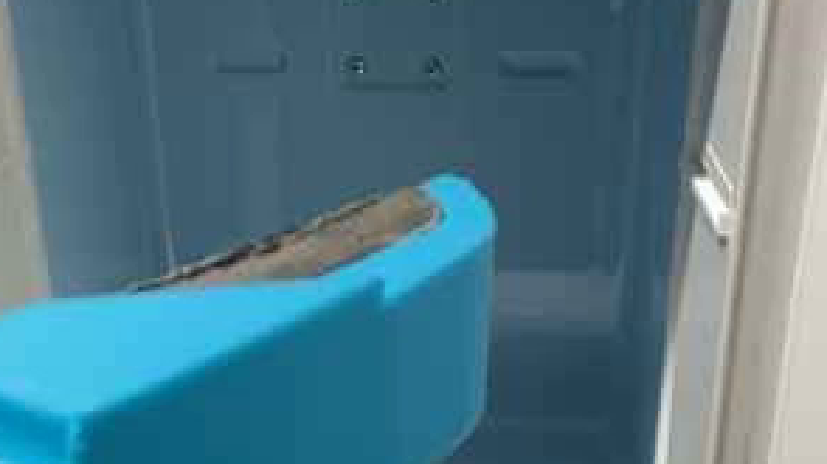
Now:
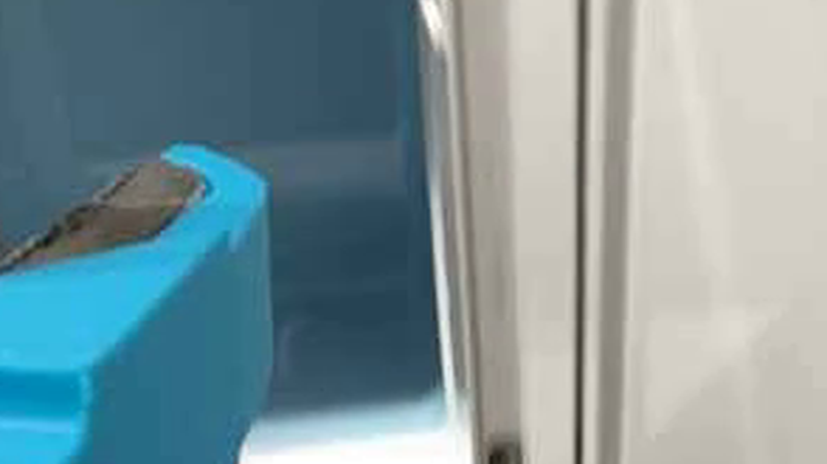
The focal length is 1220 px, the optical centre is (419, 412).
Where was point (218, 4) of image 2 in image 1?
[463, 148]
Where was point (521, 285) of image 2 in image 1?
out of view
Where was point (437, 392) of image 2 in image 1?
out of view
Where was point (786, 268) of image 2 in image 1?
out of view
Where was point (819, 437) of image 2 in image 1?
out of view
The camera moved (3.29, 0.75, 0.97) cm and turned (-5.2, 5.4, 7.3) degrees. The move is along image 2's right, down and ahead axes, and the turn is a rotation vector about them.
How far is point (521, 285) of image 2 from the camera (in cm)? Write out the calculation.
In image 1: out of view, so can't triangulate
Estimated depth ≈ 30.1 cm
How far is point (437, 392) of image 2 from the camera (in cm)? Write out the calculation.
In image 1: out of view, so can't triangulate
Estimated depth ≈ 45.5 cm
